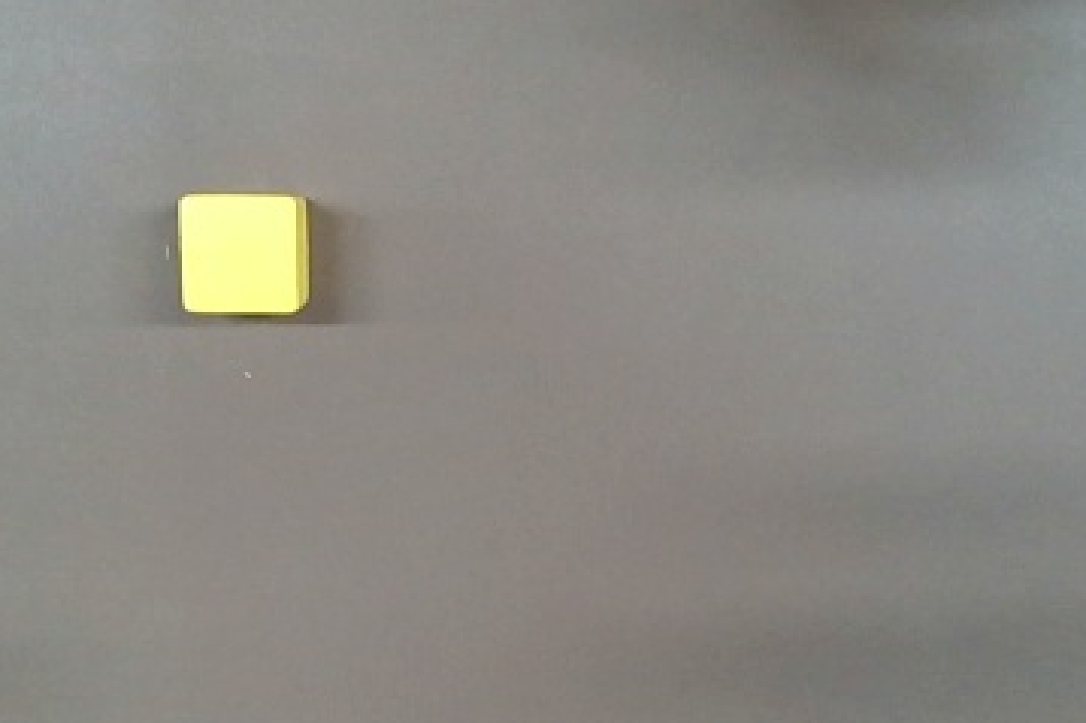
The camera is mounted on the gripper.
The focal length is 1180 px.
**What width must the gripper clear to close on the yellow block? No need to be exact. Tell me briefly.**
About 5 cm.

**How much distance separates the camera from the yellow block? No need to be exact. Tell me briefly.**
I'd say 50 cm.

